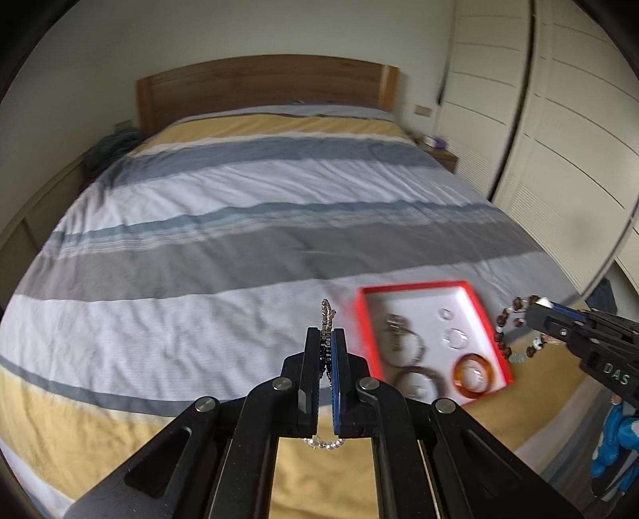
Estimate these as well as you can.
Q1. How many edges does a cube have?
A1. Twelve edges

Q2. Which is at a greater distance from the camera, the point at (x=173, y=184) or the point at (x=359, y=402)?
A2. the point at (x=173, y=184)

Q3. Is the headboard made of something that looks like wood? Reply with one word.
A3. Yes

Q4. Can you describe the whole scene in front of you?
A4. A bed with a wooden headboard and a striped cover fills most of the view, with pale panelled doors to the right. A red-edged tray with a white inside holds several rings and bangles near the foot of the bed. Black gripper arms reach in from the bottom, with a shiny beaded piece of jewelry at their tips, and another arm is visible on the right.

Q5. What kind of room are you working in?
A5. You are working in a bedroom.

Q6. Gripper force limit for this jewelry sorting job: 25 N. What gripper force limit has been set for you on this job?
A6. The gripper force limit is set to 25 N.

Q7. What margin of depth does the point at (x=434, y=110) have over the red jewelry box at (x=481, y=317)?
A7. about 128.9 centimetres

